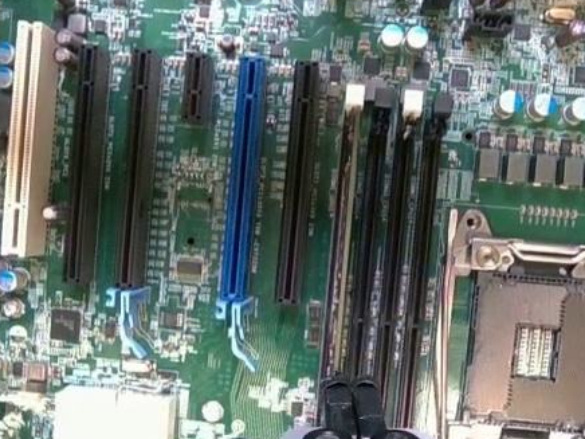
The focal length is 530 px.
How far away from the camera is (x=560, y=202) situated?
19.8 centimetres

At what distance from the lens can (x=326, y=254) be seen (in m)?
0.203

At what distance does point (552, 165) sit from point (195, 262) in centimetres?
13.9

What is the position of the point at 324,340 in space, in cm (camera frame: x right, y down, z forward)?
(1.2, 4.7, 20.1)

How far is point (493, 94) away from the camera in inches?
7.91

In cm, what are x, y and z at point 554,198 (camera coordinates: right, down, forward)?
(10.0, -0.8, 19.8)

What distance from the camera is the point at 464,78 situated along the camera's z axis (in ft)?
0.661

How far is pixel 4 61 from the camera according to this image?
0.673ft

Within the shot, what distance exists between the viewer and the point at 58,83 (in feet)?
0.687

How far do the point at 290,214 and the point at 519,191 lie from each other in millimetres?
88

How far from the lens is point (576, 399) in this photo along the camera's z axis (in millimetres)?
194

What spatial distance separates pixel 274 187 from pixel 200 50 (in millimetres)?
60

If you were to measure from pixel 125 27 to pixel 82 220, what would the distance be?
0.253 feet

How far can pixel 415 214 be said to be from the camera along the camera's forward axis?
20.0cm

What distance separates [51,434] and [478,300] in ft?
0.581

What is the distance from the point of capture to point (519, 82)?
20.0 cm

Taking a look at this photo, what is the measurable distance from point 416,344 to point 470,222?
0.168ft

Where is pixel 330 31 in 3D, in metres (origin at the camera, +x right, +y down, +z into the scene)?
(0.015, -0.072, 0.206)
